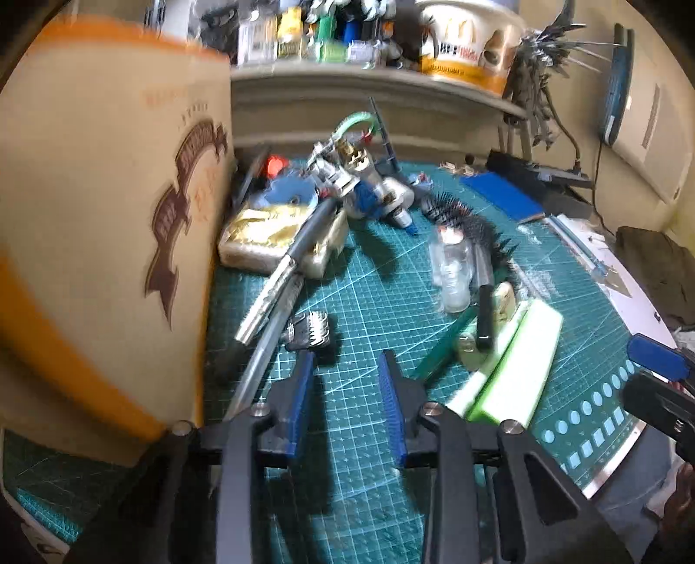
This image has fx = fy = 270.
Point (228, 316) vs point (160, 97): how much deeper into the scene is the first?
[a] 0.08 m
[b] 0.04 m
a
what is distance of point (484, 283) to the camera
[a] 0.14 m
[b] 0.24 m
a
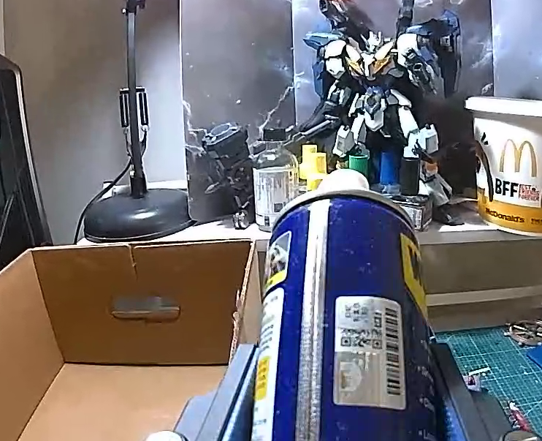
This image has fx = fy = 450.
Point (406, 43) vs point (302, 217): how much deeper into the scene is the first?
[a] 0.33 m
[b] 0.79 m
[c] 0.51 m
a
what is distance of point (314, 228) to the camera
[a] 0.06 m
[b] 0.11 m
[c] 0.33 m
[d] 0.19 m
b
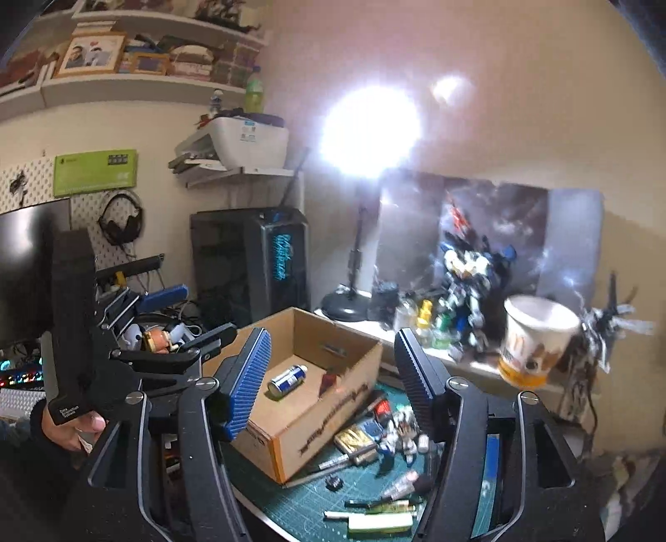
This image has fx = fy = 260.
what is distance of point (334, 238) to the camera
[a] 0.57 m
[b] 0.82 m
b
